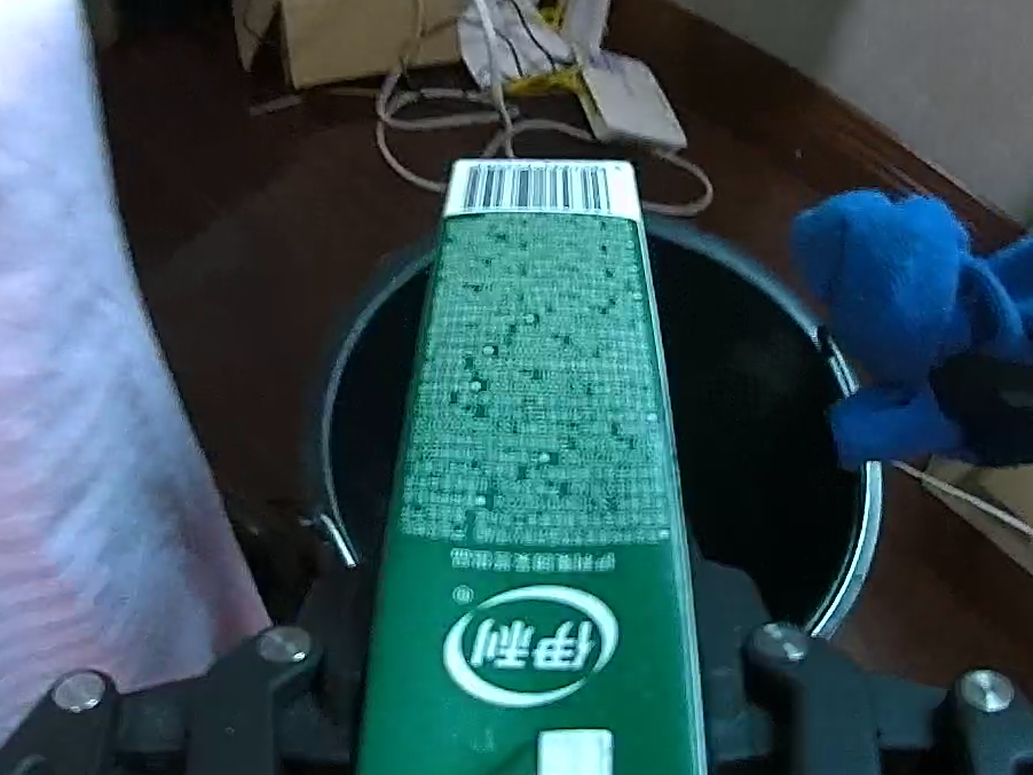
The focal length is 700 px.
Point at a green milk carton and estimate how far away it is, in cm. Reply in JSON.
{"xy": [535, 709], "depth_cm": 6.8}
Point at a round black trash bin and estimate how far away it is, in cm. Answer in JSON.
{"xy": [770, 502], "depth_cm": 34.9}
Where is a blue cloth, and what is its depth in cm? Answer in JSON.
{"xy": [909, 300], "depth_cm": 15.7}
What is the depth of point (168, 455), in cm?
16.6
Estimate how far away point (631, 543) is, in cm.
8.3
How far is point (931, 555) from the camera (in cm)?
52.4
